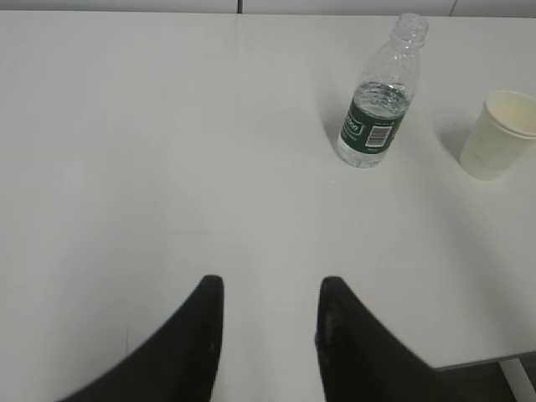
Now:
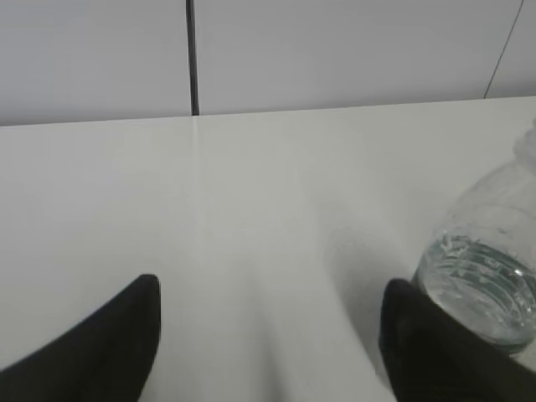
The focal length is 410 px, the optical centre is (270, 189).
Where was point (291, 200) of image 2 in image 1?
[428, 98]
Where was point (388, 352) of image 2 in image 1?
on the gripper
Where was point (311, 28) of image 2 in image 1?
out of view
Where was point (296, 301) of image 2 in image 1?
[417, 149]
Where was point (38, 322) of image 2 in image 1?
[290, 128]
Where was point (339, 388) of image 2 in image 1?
[431, 188]
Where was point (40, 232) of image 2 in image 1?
[286, 89]
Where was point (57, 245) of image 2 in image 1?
[294, 97]
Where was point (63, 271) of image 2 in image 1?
[298, 109]
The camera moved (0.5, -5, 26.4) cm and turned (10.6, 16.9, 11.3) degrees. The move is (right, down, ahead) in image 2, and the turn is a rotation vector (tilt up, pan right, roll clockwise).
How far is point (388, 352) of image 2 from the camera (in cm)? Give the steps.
In image 1: it moves with the camera, so can't triangulate
Estimated depth ≈ 11.3 cm
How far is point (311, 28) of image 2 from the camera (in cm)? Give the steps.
In image 1: out of view, so can't triangulate
Estimated depth ≈ 48.5 cm
